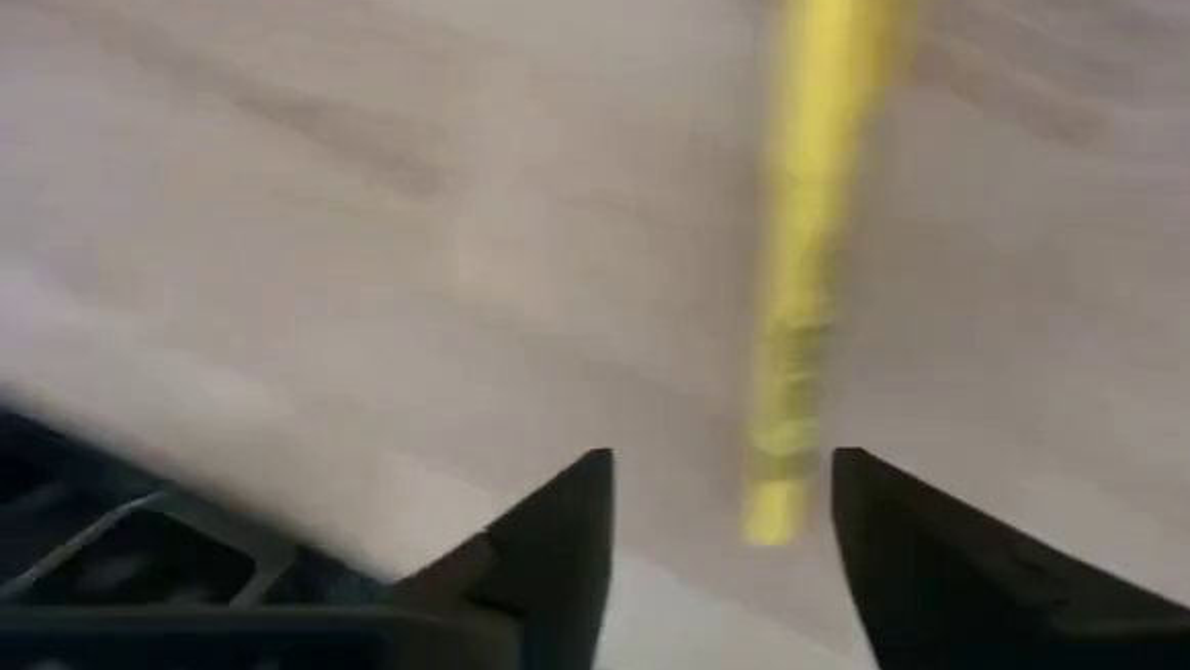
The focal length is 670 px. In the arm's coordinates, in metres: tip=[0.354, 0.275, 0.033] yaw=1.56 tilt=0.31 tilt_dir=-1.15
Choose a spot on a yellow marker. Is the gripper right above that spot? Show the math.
Yellow marker: at (844, 31)
Where the gripper would land: (752, 384)
Offset right in the image ≈ 0.010 m
Offset up in the image ≈ 0.065 m
Image right, in the arm's axes = (cos(yaw), sin(yaw)) = (cos(1.56), sin(1.56)) = (0.011, 1.000)
Image up, in the arm's axes = (-sin(yaw), cos(yaw)) = (-1.000, 0.011)
Move = offset right × image right + offset up × image up = 0.010 × (0.011, 1.000) + 0.065 × (-1.000, 0.011) = (-0.065, 0.011) m
New position = tip + move = (0.354, 0.275) + (-0.065, 0.011) = (0.289, 0.286) m
Distance to move = √((-0.065)² + 0.011²) = 0.066 m
Lined up (within 0.02 m)? 0.066 ≥ 0.02, so no
